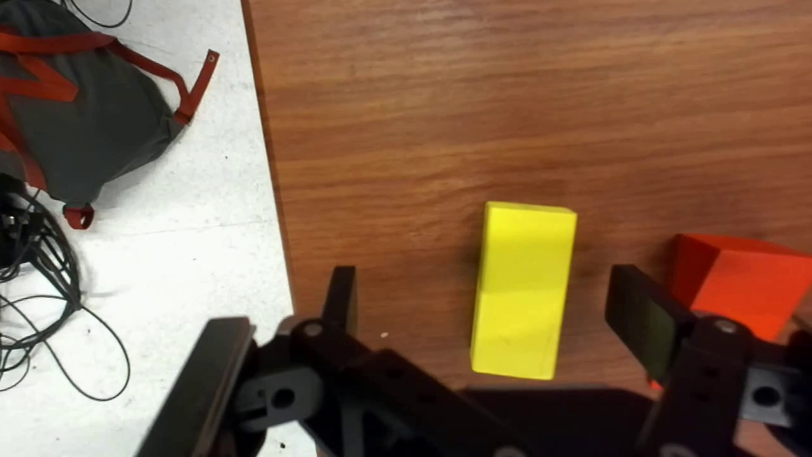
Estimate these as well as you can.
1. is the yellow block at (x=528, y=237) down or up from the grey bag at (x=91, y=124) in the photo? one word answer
down
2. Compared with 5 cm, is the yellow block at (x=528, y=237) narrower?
yes
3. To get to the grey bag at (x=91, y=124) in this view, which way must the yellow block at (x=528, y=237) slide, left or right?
left
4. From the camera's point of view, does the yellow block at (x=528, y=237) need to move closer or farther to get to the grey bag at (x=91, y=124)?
farther
